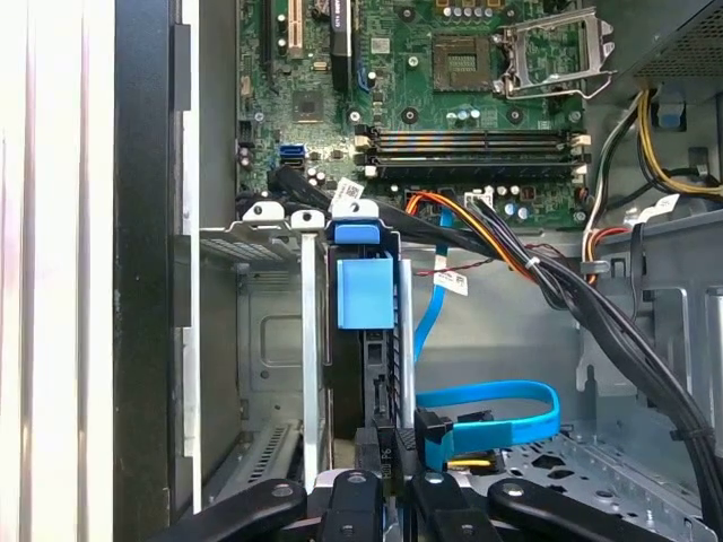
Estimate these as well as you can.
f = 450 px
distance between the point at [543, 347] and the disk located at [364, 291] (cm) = 21
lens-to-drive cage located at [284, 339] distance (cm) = 32
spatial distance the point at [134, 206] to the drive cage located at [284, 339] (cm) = 18
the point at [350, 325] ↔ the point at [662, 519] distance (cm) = 17
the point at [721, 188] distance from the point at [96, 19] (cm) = 45
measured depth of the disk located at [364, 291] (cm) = 17
